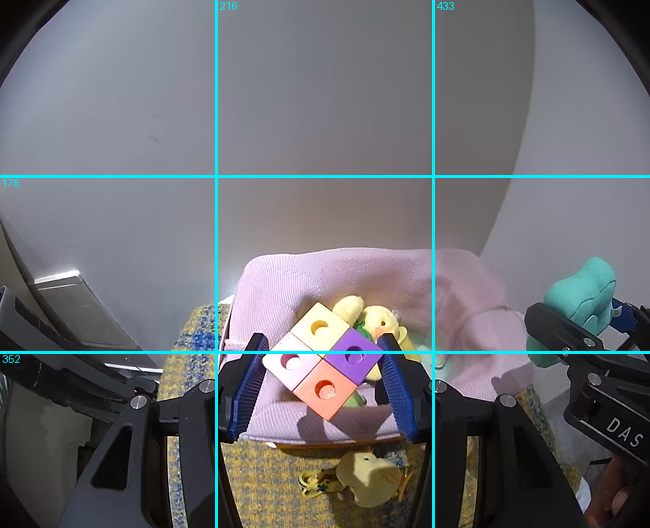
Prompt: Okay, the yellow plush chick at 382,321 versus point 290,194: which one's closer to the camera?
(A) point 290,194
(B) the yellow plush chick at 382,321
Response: (B)

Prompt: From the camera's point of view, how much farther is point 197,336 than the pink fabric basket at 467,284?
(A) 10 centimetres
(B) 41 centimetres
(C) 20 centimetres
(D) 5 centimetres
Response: (A)

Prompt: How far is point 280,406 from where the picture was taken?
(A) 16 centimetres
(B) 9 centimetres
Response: (A)

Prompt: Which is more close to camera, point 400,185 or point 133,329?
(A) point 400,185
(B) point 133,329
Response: (A)

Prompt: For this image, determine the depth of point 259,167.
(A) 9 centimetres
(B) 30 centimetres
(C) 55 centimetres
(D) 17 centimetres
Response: (B)

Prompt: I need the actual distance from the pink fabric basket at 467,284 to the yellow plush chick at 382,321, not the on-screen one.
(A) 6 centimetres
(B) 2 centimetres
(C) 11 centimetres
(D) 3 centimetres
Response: (C)

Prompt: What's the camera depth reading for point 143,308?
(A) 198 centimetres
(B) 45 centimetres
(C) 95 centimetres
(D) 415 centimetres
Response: (B)

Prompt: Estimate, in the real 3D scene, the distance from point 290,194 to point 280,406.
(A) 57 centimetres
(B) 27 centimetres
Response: (B)

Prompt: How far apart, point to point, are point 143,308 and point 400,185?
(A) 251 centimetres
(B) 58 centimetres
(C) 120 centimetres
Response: (B)

